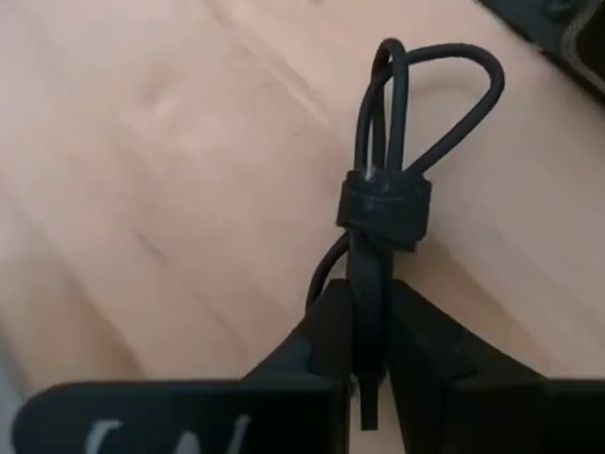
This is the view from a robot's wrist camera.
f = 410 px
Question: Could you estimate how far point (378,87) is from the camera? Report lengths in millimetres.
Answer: Approximately 100 millimetres.

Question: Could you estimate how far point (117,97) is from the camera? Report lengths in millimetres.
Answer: Approximately 132 millimetres.

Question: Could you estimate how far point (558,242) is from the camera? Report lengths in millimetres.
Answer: Approximately 94 millimetres.

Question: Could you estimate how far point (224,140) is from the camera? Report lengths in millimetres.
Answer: Approximately 120 millimetres.

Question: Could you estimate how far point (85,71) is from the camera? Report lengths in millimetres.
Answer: Approximately 136 millimetres.

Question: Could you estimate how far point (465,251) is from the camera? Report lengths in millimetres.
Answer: Approximately 99 millimetres.

